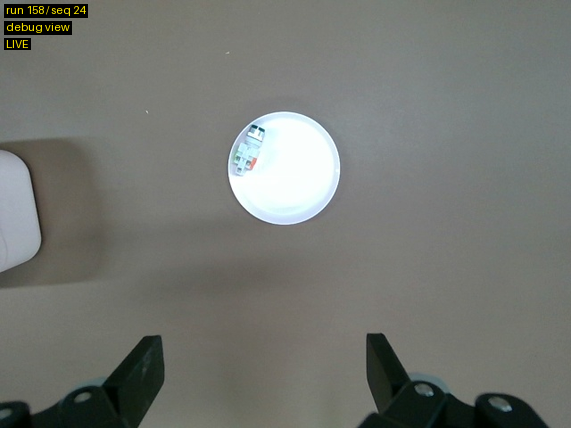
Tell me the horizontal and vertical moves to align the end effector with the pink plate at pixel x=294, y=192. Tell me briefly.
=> Just 27 mm to the right and 50 mm up.
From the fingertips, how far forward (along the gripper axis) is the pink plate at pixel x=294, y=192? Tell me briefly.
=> About 433 mm, forward only.
